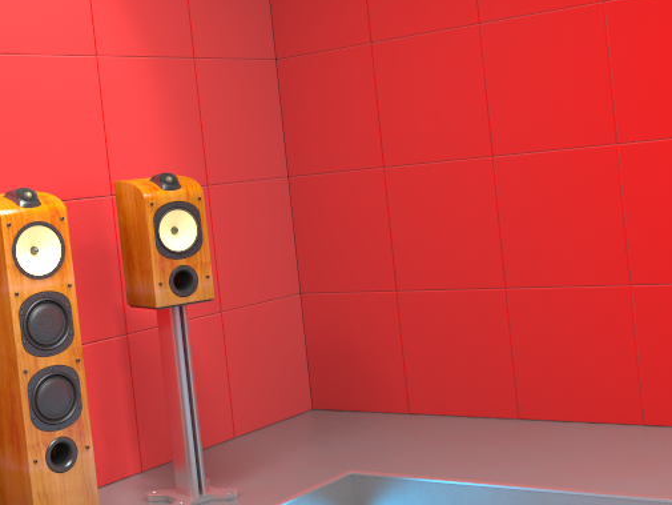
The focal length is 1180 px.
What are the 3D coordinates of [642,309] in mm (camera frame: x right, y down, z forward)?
(1076, 200, 4135)

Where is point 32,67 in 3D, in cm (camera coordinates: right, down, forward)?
(-102, -62, 397)

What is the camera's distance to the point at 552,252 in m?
4.31

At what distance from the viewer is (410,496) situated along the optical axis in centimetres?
384

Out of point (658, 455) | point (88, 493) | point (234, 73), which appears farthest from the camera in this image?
point (234, 73)

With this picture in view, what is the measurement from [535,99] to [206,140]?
50.8 inches

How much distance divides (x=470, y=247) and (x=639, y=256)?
0.68m

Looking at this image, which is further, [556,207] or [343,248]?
[343,248]

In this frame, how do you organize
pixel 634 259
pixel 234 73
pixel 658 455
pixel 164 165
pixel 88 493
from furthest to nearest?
pixel 234 73 → pixel 164 165 → pixel 634 259 → pixel 658 455 → pixel 88 493

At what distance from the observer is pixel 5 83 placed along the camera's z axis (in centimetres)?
388

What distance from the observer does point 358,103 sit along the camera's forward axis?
476 cm

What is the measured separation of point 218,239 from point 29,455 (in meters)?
1.55

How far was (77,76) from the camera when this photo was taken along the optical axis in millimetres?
4124

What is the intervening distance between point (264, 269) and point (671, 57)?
1.85 meters

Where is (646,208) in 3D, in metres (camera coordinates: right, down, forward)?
(1.08, -0.15, 4.08)

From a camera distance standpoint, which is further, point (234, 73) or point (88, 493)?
point (234, 73)

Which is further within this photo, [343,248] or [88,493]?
[343,248]

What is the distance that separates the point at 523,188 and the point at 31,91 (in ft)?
5.87

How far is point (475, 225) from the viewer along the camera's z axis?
450cm

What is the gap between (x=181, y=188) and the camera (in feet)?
12.3

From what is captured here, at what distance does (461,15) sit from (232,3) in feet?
3.18

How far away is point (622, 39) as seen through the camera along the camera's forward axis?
13.3ft

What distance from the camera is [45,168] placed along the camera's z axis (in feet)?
13.1
